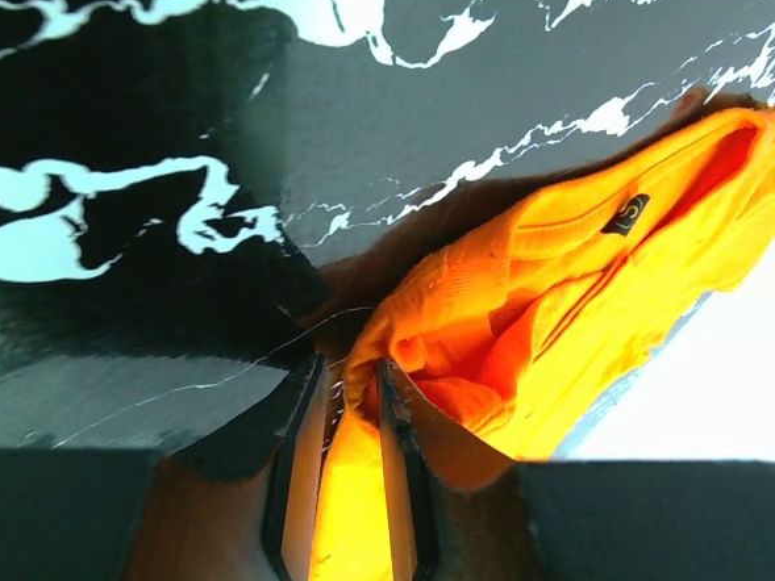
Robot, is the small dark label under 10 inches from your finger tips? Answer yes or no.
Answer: yes
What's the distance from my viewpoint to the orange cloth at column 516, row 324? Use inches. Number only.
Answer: 7.8
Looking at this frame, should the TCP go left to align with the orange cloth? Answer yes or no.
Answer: no
